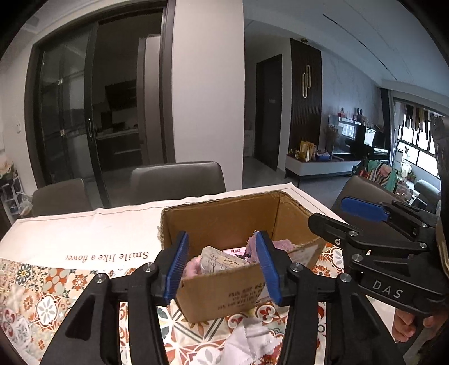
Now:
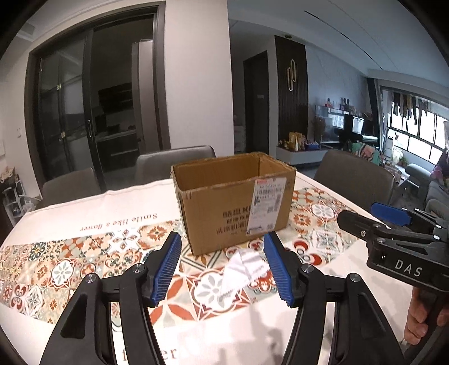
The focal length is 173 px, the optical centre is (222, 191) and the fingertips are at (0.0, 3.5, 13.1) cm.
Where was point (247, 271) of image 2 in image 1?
[251, 349]
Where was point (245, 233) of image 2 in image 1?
[253, 303]
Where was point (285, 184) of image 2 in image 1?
[314, 251]
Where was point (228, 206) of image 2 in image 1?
[235, 286]
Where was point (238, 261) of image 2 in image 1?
[242, 337]
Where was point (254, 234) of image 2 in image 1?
[264, 301]
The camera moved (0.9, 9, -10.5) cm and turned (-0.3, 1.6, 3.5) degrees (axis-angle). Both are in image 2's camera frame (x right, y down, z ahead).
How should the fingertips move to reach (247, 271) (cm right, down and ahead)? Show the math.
Match in image 1: (251, 349)
Lens distortion: too large to triangulate
Estimated depth ≈ 28.7 cm
Right of the camera ≈ 4.5 cm
Down from the camera ≈ 14.6 cm
From the fingertips = (right, down, depth) − fingertips = (4.5, 14.6, 28.7) − (0.0, 3.5, 13.1) = (4.5, 11.1, 15.6) cm
Would the fingertips close on that exact spot? no
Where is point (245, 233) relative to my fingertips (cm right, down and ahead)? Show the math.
Match in image 1: (253, 303)
Lens distortion: too large to triangulate
Estimated depth ≈ 34.2 cm
Right of the camera ≈ 4.6 cm
Down from the camera ≈ 8.7 cm
From the fingertips = (right, down, depth) − fingertips = (4.6, 8.7, 34.2) − (0.0, 3.5, 13.1) = (4.6, 5.2, 21.1) cm
Would the fingertips close on that exact spot? no
